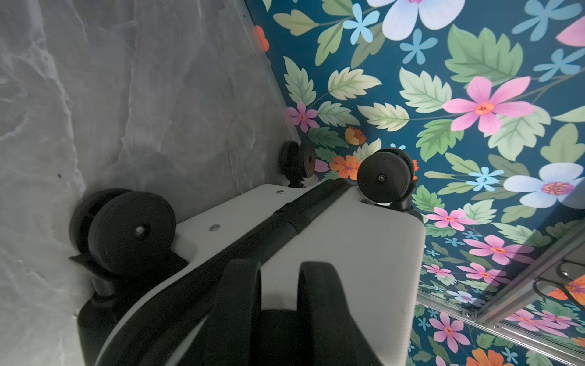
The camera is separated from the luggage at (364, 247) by 7 inches.
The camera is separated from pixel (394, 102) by 11 inches.
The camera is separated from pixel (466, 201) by 14 inches.
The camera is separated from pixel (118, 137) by 7 inches.
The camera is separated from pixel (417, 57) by 9 inches.
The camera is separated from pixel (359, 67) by 11 inches.
